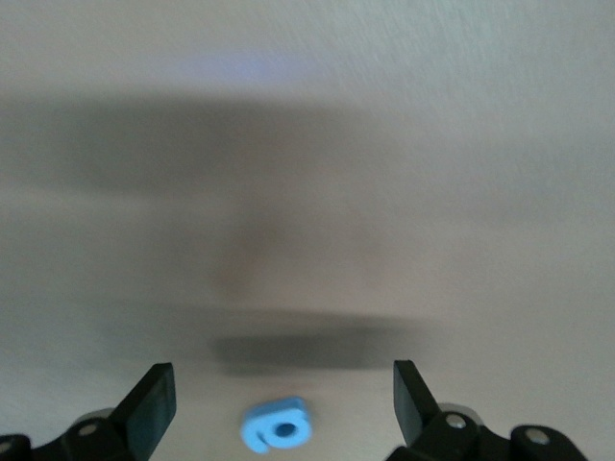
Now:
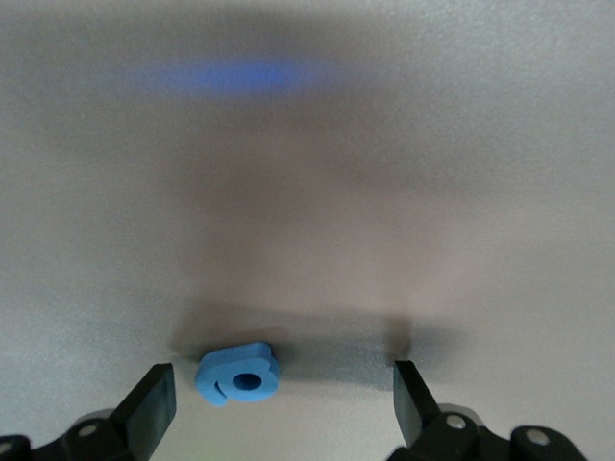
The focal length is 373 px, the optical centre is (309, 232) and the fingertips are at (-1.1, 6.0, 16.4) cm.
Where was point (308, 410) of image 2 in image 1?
[338, 447]
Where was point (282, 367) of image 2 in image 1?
[313, 416]
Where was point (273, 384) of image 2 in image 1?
[307, 430]
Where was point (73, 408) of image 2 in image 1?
out of view
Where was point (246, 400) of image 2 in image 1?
[286, 446]
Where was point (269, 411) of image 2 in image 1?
[306, 453]
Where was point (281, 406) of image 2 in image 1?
[315, 447]
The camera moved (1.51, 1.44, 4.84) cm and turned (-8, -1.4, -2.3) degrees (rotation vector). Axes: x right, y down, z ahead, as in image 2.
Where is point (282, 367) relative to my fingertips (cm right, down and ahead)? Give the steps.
Match in image 1: (313, 416)
Lens distortion: small
Without the rotation = (313, 416) rotated by (8, 1.4, 2.3) degrees = (316, 355)
Disparity in x = 316 - 282 = 34 px
Pixels from centre = 316 - 309 = 7 px
Depth = (focal length × move right - pixels from centre × move ahead) / disparity = (373 × 1.51 - 7 × 4.84) / 34 = (563.23 - 33.88) / 34 = 529.35 / 34 = 15.6 cm
Right of the camera = (x - centre x) × depth / focal length = (282 - 309) × 15.6 / 373 = -1.1 cm
Down from the camera = (y - centre y) × depth / focal length = (367 - 232) × 15.6 / 373 = 5.6 cm
Offset = (right, down, depth) - fingertips = (-1.1, 5.6, 15.6) - (-1.1, 6.0, 16.4) = (0.0, -0.4, -0.8) cm
If I closed now, would that point be between the fingertips? yes
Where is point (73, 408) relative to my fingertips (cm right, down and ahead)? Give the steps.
Match in image 1: out of view, so can't triangulate
Depth by eye ≈ 16.4 cm
Right of the camera ≈ -10.5 cm
Down from the camera ≈ 7.9 cm
Offset = (right, down, depth) - fingertips = (-10.5, 7.9, 16.4) - (-1.1, 6.0, 16.4) = (-9.4, 1.9, 0.0) cm
If I closed now, would that point be between the fingertips? no
